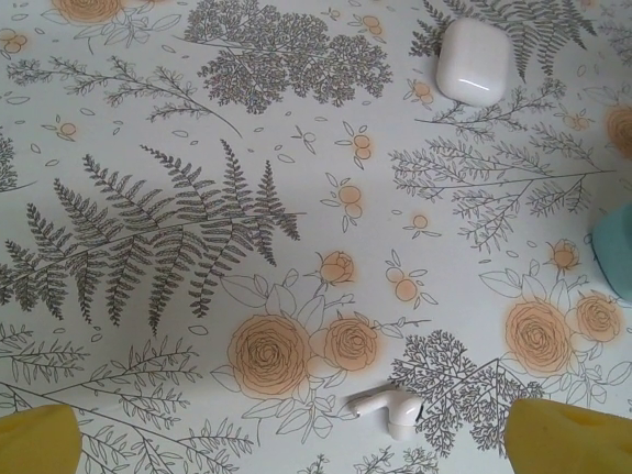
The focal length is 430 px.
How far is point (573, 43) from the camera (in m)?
0.31
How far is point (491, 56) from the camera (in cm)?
26.5
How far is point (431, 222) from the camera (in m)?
0.24
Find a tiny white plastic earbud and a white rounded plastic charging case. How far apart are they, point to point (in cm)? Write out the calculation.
Tiny white plastic earbud: pixel (390, 410), depth ≈ 20.0 cm
White rounded plastic charging case: pixel (473, 61), depth ≈ 26.2 cm
Gap in the image plane ≈ 20.5 cm
Depth gap = 26.2 - 20.0 = 6.2 cm
Straight-line distance = √(gap in the image plane² + depth gap²) = √(20.5² + 6.2²) = 21.4 cm
